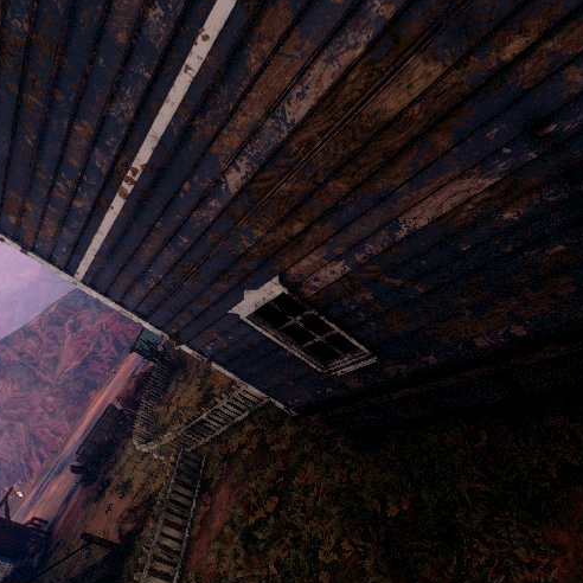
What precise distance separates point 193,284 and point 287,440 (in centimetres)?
501

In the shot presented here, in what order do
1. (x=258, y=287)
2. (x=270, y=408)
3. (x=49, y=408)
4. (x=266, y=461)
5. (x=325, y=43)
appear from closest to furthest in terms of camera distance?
(x=325, y=43)
(x=258, y=287)
(x=266, y=461)
(x=270, y=408)
(x=49, y=408)

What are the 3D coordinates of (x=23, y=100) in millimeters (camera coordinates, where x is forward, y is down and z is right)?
(3324, -1631, -2283)

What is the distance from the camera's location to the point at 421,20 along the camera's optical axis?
2171mm

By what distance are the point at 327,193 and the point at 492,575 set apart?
4397 millimetres

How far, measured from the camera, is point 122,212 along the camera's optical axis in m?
4.01

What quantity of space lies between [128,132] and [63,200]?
4.60ft

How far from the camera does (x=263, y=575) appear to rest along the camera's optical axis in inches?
253

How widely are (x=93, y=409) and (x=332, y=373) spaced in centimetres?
3989

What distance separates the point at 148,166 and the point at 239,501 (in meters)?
7.10

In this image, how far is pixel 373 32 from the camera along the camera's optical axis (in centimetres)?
226

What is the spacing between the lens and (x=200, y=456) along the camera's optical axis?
1117cm

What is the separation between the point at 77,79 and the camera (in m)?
3.03

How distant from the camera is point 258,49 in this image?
2.51 metres

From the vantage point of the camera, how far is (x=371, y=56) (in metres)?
2.37

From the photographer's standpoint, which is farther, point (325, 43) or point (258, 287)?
point (258, 287)

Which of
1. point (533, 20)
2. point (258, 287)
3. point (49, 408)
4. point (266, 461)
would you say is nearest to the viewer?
point (533, 20)

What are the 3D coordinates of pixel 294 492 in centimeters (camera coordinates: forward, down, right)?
(698, 371, 7)

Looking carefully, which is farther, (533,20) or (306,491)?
(306,491)

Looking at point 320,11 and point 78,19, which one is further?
point 78,19

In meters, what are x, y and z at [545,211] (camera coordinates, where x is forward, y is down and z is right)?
(2.78, -0.60, 1.91)

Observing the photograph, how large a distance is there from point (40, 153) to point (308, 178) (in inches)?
104

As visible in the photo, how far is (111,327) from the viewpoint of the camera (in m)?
46.6
